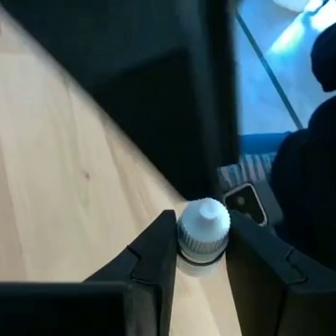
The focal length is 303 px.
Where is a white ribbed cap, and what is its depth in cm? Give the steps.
Location: (203, 227)
Edges: (178, 231), (229, 231)
Span in the image = 229 − 178 = 51 px
Real span ≈ 1.5 cm
Distance = focal length × real span ÷ span in the image = 303 × 1.5 ÷ 51 = 8.9 cm
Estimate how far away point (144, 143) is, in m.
0.071
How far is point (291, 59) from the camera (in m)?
2.470
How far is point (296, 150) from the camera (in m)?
0.766
